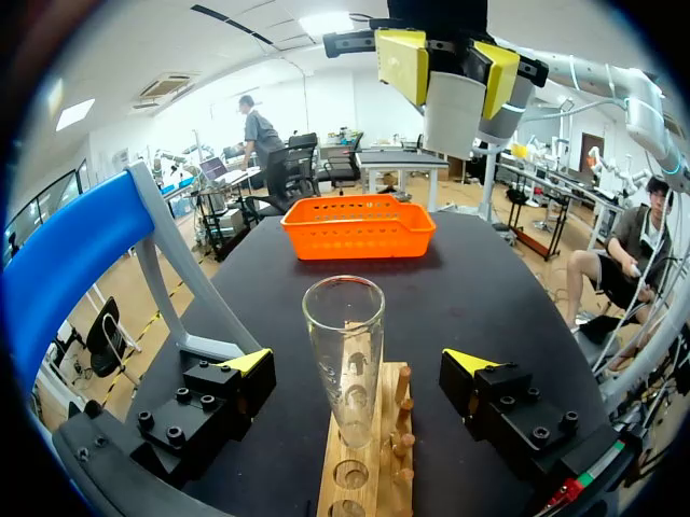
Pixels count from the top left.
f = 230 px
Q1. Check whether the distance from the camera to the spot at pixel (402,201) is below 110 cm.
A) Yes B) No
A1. B) No

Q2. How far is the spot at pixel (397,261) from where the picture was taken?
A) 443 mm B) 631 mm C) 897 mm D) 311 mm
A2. A) 443 mm

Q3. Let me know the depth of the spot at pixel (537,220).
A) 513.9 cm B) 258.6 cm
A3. B) 258.6 cm

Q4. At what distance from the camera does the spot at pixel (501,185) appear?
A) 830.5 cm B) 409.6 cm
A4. B) 409.6 cm

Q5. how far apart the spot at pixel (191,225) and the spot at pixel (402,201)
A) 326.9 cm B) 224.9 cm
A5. A) 326.9 cm

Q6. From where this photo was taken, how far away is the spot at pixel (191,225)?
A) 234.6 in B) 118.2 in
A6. B) 118.2 in

